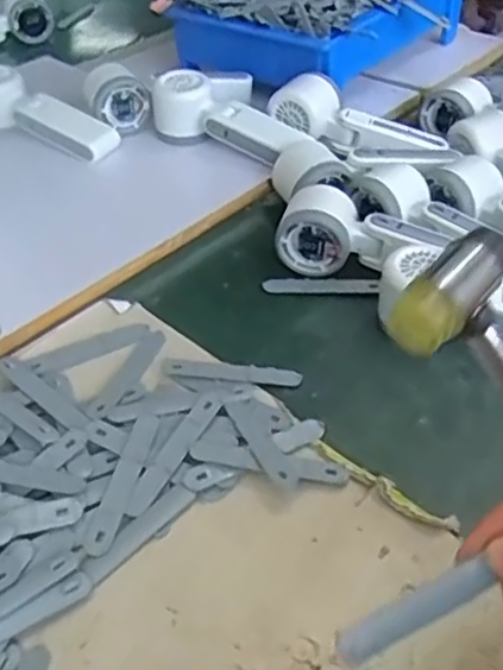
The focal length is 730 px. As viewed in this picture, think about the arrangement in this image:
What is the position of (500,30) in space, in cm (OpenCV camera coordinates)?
(31.4, -38.6, 91.6)

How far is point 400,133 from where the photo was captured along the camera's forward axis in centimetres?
65.6

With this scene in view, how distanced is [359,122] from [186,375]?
30.7cm

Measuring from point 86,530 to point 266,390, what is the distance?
5.89 inches

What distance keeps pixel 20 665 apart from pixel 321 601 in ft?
0.50

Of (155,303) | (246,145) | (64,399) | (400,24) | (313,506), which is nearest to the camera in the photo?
(313,506)

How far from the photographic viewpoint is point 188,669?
36.1 centimetres

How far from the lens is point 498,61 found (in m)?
0.85

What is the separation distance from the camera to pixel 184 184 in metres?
0.70

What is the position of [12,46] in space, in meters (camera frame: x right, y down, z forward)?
(-0.316, -0.381, 0.950)

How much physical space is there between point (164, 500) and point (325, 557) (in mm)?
97

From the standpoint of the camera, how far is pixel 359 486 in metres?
0.43

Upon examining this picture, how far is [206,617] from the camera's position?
379 millimetres

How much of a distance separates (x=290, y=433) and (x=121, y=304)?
0.17m

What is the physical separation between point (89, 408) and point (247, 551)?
141mm

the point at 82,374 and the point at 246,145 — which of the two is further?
the point at 246,145

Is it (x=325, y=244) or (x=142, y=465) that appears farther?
(x=325, y=244)

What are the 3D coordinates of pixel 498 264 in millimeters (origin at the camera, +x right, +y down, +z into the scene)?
(92, -26, 271)

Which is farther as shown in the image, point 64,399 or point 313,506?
point 64,399

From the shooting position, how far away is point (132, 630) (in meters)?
0.37

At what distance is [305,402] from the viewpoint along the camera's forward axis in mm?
491

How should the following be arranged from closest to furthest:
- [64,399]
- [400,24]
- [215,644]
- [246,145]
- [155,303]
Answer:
[215,644] < [64,399] < [155,303] < [246,145] < [400,24]

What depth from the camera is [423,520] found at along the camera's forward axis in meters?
0.41
